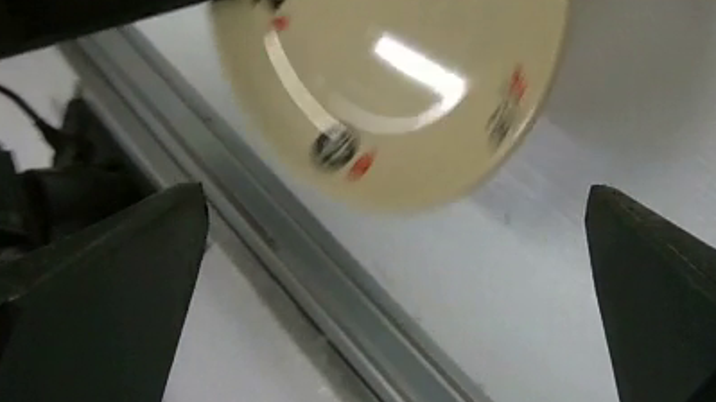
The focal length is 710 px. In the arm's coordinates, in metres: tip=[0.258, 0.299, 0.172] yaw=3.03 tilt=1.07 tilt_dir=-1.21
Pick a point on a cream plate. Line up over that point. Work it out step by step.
Cream plate: pixel (390, 49)
Where the gripper would land: (667, 170)
Offset right in the image ≈ -0.062 m
Offset up in the image ≈ 0.042 m
Image right, in the arm's axes = (cos(yaw), sin(yaw)) = (cos(3.03), sin(3.03)) = (-0.994, 0.111)
Image up, in the arm's axes = (-sin(yaw), cos(yaw)) = (-0.111, -0.994)
Move = offset right * image right + offset up * image up = -0.062 * (-0.994, 0.111) + 0.042 * (-0.111, -0.994) = (0.057, -0.049) m
Target = tip + move = (0.258, 0.299) + (0.057, -0.049) = (0.315, 0.250) m
Length of the move = sqrt(0.057^2 + (-0.049)^2) = 0.075 m
Lined up to begin with (within 0.02 m)? 0.075 >= 0.02, so no
